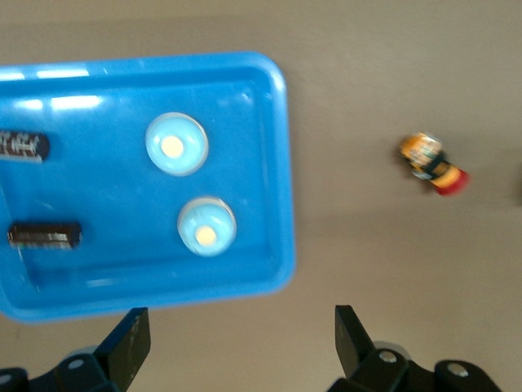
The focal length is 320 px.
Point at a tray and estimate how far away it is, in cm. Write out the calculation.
Location: (99, 180)
Edge pixels: (135, 59), (149, 306)
Size in pixels = √((149 − 135)² + (306 − 59)²) = 247 px
Real size ≈ 26.3 cm
Distance from the camera = focal length × real size ÷ size in pixels = 320 × 26.3 ÷ 247 = 34.1 cm
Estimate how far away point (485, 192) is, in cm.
40.6
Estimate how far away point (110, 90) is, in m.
0.327
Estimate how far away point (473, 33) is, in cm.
35.5
